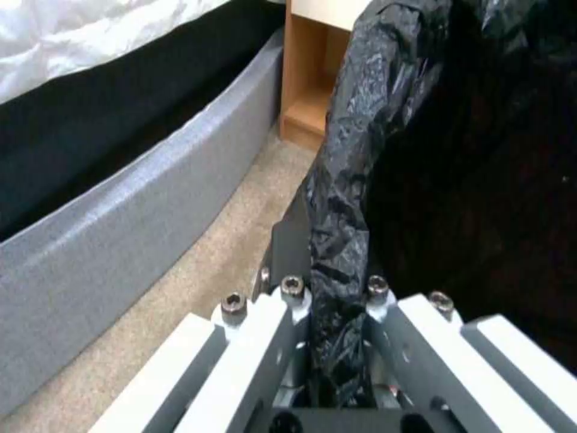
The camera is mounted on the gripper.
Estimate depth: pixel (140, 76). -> 45.7 cm
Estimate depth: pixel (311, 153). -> 86.2 cm
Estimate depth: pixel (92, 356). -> 47.8 cm
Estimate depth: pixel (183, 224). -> 57.9 cm
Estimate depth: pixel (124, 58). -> 42.6 cm
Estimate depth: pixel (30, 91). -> 34.3 cm
